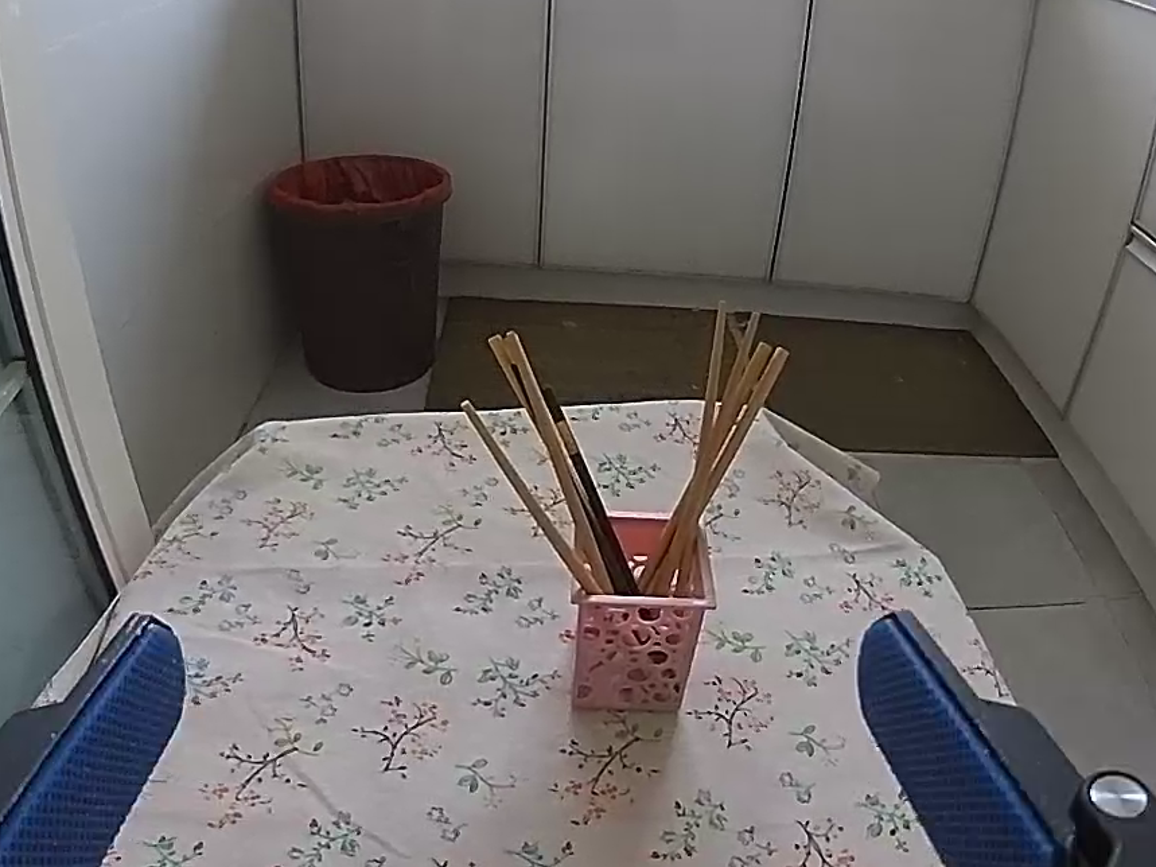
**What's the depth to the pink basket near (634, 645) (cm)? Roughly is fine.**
About 45 cm.

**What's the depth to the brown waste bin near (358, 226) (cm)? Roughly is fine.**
About 107 cm.

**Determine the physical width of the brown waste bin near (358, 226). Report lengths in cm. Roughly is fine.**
About 23 cm.

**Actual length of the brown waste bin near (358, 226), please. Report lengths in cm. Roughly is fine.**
About 37 cm.

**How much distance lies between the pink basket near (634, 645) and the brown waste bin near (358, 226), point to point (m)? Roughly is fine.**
About 0.77 m.

